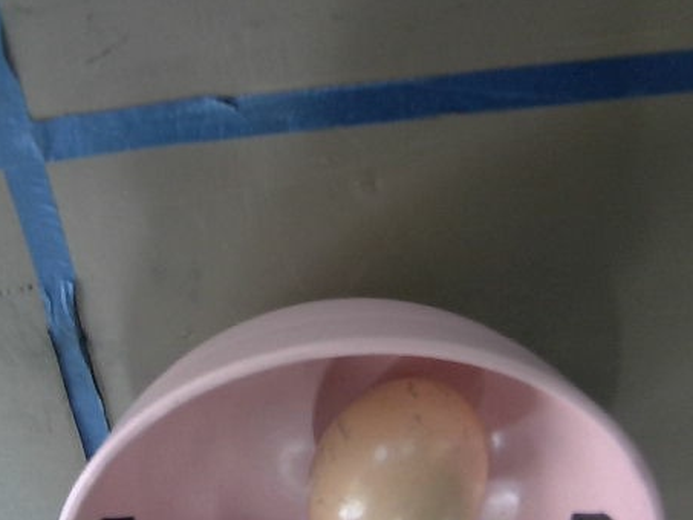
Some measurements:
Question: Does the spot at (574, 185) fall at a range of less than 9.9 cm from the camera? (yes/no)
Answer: no

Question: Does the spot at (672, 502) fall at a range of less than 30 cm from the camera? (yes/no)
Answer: yes

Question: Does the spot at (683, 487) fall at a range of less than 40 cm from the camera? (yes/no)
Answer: yes

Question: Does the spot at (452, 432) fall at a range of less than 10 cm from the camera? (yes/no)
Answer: no

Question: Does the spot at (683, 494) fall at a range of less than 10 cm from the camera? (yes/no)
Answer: no

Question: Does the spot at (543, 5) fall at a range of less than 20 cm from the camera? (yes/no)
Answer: yes

